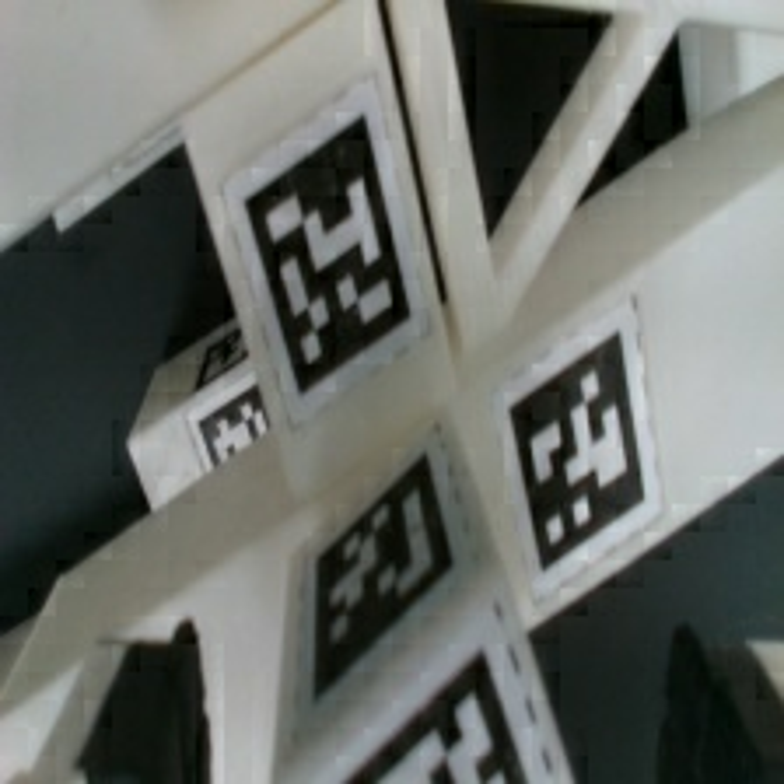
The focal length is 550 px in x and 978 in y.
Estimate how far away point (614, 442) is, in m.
0.10
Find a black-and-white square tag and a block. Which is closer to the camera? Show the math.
Black-and-white square tag: pixel (323, 229), depth ≈ 8.8 cm
Block: pixel (204, 407), depth ≈ 16.4 cm
Compare the depths: 8.8 < 16.4
Answer: black-and-white square tag
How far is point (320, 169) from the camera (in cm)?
8.6
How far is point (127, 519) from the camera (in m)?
0.20
